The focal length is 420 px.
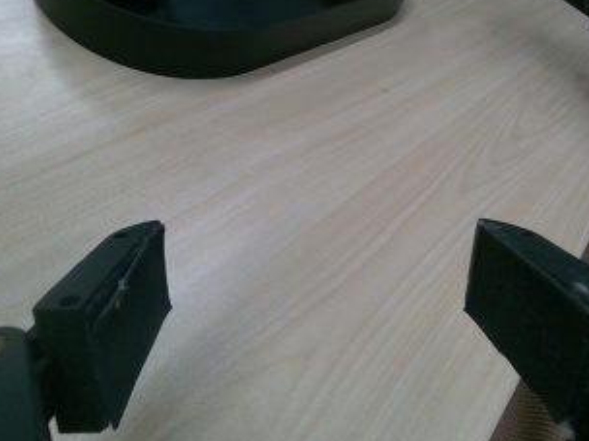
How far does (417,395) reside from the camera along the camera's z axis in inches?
6.51

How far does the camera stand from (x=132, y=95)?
19.9 cm

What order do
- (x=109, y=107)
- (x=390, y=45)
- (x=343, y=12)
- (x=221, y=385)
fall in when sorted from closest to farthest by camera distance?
1. (x=221, y=385)
2. (x=109, y=107)
3. (x=343, y=12)
4. (x=390, y=45)

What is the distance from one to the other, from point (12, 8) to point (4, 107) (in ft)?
0.228

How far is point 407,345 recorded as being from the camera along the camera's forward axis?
17.6 centimetres

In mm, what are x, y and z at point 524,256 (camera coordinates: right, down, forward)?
(43, 7, 80)

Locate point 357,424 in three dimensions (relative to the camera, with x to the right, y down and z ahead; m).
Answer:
(0.022, 0.073, 0.151)

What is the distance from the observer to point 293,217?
0.192m

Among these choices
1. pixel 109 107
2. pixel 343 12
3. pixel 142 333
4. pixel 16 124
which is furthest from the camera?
pixel 343 12

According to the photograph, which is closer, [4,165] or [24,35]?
[4,165]

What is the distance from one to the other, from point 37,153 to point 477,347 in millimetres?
203

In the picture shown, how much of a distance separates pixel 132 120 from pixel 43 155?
0.042m

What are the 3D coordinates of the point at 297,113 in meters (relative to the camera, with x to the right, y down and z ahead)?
(0.001, -0.059, 0.232)

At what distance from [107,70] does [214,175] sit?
7.8 cm

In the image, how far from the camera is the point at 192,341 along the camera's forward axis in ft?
0.483

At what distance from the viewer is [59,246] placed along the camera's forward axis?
0.488ft

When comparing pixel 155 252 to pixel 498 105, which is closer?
pixel 155 252

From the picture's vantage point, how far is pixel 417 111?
0.896 feet

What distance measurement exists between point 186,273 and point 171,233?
1.9 cm

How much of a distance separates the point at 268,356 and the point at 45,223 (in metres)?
0.096

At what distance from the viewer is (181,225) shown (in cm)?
17.0

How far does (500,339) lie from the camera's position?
88mm

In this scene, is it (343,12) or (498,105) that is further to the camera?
(498,105)
